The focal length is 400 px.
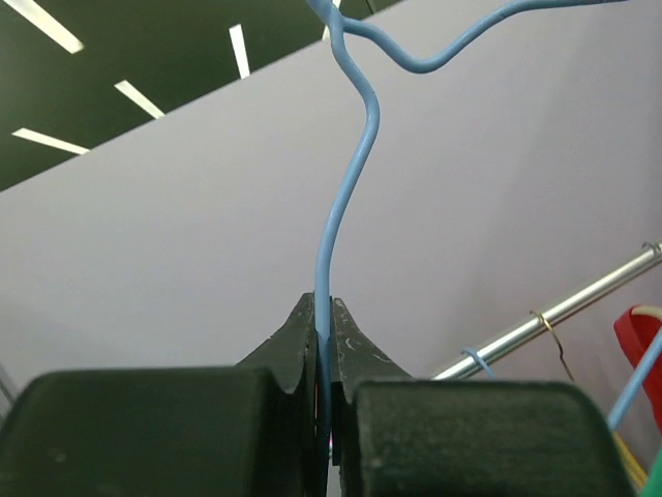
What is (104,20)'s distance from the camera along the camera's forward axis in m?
1.120

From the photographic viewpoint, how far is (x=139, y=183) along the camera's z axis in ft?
1.803

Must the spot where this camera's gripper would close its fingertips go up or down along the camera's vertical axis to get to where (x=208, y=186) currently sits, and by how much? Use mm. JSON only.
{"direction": "up", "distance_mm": 111}

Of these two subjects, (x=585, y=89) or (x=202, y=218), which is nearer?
(x=202, y=218)

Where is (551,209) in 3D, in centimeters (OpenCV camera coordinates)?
(34.3, -6.7, 62.7)

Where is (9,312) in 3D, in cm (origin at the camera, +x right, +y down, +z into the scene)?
(-43.6, 8.1, 53.9)

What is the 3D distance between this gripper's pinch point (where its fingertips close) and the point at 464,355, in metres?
0.261

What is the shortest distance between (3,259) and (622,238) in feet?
3.001

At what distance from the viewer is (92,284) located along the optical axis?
0.550 m

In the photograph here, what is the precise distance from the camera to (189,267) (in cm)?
56.4

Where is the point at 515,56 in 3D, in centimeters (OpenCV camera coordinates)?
(27.7, -29.6, 60.3)

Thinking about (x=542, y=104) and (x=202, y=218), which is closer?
(x=202, y=218)

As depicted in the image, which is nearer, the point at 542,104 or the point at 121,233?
the point at 121,233

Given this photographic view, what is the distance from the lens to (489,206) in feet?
2.018

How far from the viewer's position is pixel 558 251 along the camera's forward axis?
0.634 metres

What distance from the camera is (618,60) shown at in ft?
2.020

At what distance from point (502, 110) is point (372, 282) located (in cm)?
32.6

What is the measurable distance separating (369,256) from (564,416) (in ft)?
1.864

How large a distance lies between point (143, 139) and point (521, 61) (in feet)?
1.854

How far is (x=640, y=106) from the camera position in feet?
2.050

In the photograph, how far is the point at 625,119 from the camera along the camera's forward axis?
0.624m

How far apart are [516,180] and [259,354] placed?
0.620 m

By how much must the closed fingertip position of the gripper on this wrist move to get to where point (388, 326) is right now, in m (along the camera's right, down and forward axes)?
(0.087, 0.094, 0.464)

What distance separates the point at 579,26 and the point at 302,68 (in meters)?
0.429

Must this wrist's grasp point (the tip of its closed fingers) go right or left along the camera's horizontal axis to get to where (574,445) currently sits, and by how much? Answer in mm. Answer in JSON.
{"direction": "right", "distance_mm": 21}
